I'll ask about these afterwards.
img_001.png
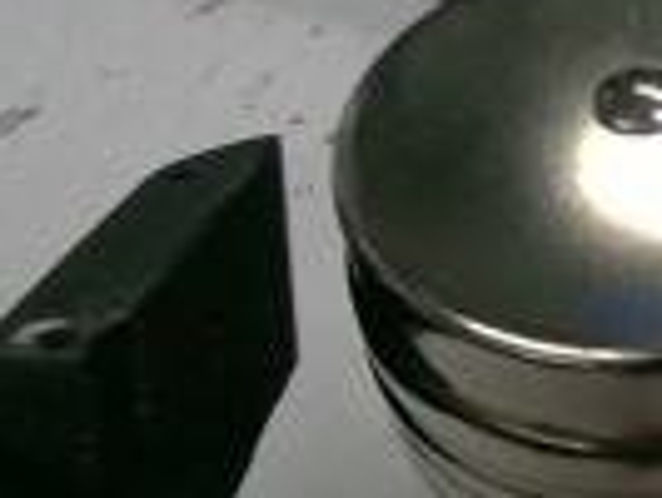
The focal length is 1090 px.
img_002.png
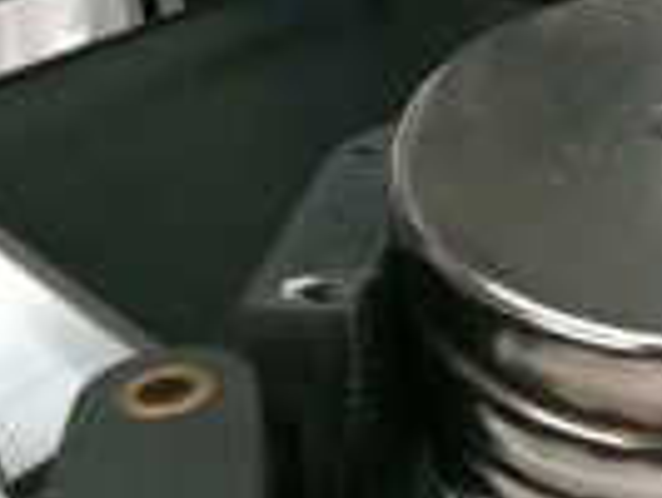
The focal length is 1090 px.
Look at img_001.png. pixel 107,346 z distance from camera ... 70 mm.
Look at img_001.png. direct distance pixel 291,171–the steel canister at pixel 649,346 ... 135 mm.
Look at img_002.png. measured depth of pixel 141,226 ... 305 mm.
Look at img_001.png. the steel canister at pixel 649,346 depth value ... 60 mm.
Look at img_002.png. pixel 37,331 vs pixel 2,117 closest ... Pixel 2,117.
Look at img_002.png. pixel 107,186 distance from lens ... 324 mm.
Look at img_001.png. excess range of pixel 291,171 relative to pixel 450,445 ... 119 mm.
